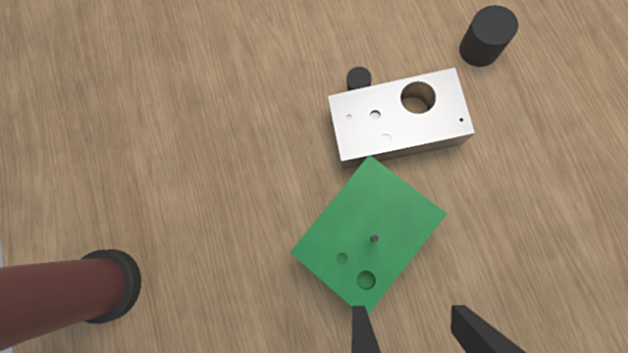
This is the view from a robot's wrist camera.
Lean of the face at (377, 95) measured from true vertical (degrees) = 90
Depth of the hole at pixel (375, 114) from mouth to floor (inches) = 0.4
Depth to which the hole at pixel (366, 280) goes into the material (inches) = 0.6
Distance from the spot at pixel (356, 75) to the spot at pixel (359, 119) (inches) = 2.8
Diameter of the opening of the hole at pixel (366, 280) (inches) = 0.8
